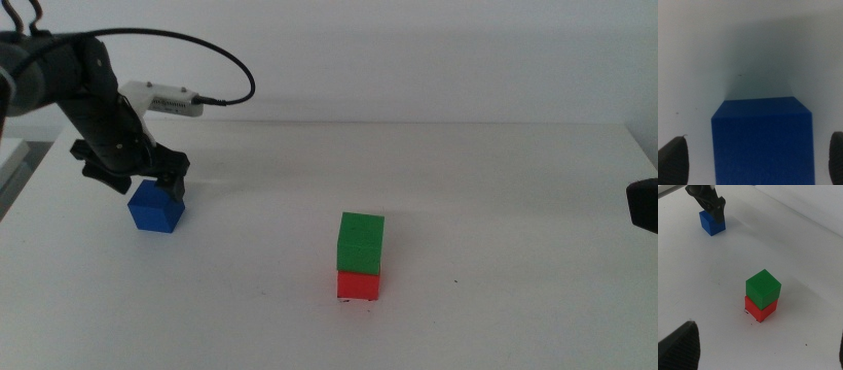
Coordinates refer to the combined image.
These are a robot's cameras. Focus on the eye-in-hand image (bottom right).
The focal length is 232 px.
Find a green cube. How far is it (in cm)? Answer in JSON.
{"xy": [764, 286], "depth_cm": 43.7}
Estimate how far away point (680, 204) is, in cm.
72.0
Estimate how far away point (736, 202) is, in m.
0.741
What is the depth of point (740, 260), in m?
0.605
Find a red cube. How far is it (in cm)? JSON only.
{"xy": [762, 311], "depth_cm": 47.4}
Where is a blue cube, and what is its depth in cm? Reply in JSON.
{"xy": [711, 223], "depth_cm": 62.0}
